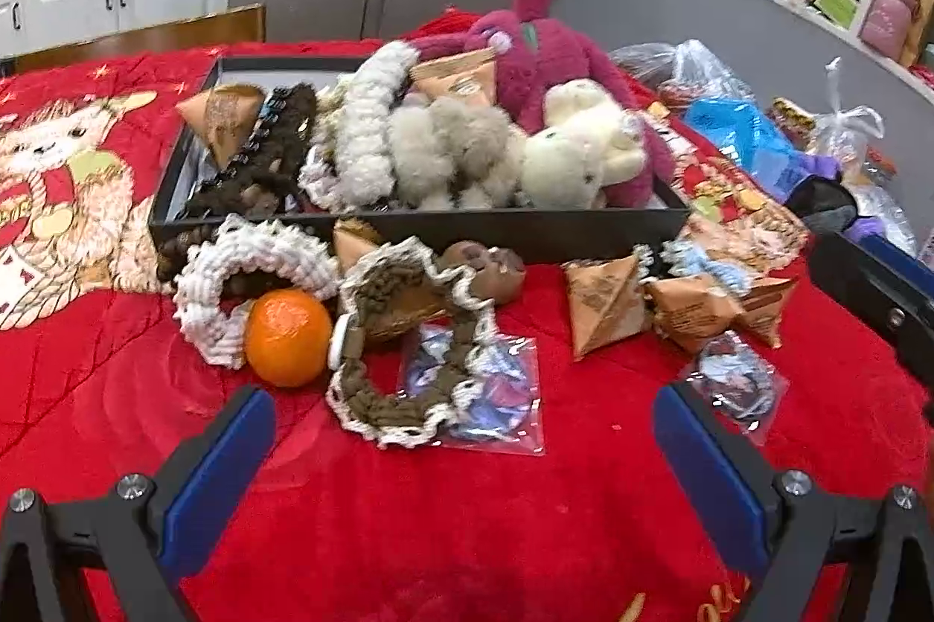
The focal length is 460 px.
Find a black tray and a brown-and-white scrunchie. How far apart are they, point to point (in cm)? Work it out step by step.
Black tray: pixel (536, 234), depth: about 24.3 cm
Brown-and-white scrunchie: pixel (388, 419), depth: about 16.1 cm
Gap in the image plane: about 9.8 cm
Depth gap = 24.3 - 16.1 = 8.2 cm
Straight-line distance = sqrt(gap in the image plane^2 + depth gap^2) = sqrt(9.8^2 + 8.2^2) = 12.8 cm
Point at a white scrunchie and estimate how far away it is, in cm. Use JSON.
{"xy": [243, 248], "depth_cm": 16.2}
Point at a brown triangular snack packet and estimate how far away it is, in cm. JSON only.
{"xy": [607, 308], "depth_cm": 21.1}
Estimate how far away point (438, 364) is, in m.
0.19
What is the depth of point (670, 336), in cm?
23.0
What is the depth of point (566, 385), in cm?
20.2
